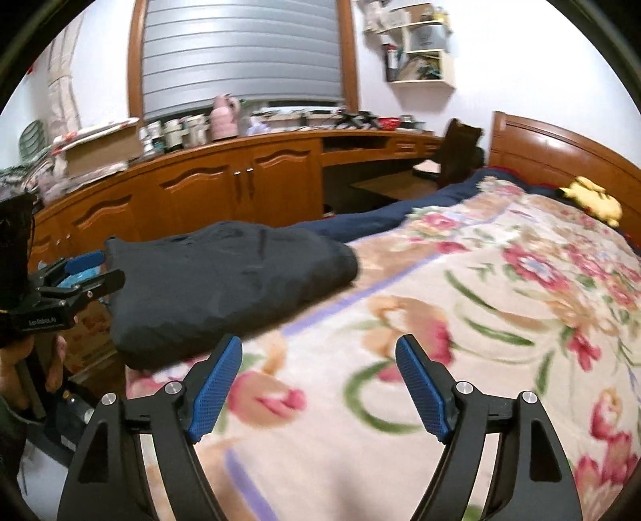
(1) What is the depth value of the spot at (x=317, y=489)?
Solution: The image puts the spot at (x=317, y=489) at a depth of 4.6 inches.
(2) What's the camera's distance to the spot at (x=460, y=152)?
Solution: The camera is separated from the spot at (x=460, y=152) by 35.8 inches.
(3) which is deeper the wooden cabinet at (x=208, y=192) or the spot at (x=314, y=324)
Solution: Ranking the wooden cabinet at (x=208, y=192) and the spot at (x=314, y=324) by depth, the farther comes out as the wooden cabinet at (x=208, y=192).
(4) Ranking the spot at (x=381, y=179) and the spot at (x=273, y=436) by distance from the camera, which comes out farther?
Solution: Between the spot at (x=381, y=179) and the spot at (x=273, y=436), the one lying at greater depth is the spot at (x=381, y=179).
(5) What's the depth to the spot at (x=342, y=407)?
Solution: The distance between the lens and the spot at (x=342, y=407) is 6.8 inches.
